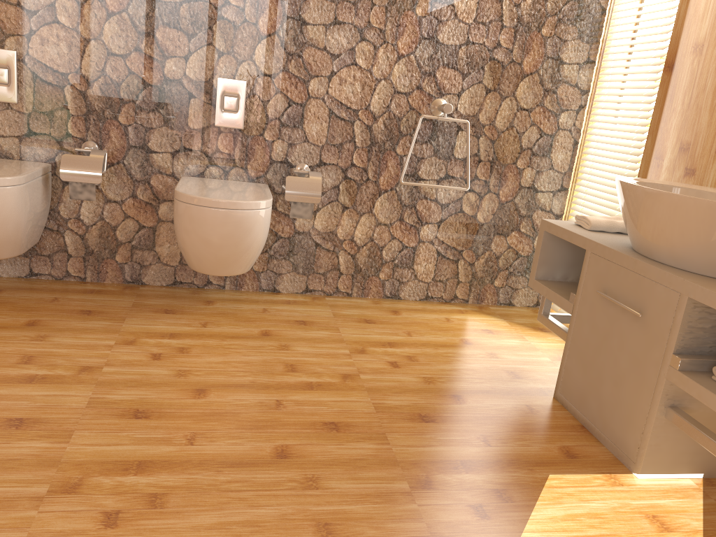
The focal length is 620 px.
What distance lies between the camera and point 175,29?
8.18 feet

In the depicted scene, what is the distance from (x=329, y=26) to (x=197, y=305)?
51.2 inches

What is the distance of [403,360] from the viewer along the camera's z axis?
7.61 ft

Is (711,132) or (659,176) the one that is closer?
(711,132)

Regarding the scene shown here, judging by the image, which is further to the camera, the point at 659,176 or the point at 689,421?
the point at 659,176

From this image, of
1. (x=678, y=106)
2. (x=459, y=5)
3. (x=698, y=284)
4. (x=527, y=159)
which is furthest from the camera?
(x=527, y=159)

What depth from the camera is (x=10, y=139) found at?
2490 millimetres

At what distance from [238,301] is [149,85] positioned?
968 millimetres

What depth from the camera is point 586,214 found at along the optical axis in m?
2.90

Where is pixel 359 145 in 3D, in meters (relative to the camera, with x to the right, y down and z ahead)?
(0.00, -0.55, 2.76)

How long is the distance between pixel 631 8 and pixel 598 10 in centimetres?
16

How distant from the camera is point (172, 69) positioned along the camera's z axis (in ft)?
8.31

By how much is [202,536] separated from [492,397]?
3.73ft

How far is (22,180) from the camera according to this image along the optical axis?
2.20m

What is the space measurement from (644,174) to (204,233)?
1769 mm

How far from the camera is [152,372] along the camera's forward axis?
1.97 m

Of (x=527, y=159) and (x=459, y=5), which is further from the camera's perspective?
(x=527, y=159)

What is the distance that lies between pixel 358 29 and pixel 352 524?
6.61 feet

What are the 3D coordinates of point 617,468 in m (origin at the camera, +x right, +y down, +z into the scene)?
(0.73, 0.57, 1.75)

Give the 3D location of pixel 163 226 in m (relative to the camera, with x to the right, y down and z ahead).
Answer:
(-0.84, -0.18, 2.70)

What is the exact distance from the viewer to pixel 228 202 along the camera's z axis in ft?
7.29

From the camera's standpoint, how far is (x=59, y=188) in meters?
2.57

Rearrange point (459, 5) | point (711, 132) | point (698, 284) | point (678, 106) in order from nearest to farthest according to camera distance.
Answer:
point (698, 284) < point (711, 132) < point (678, 106) < point (459, 5)
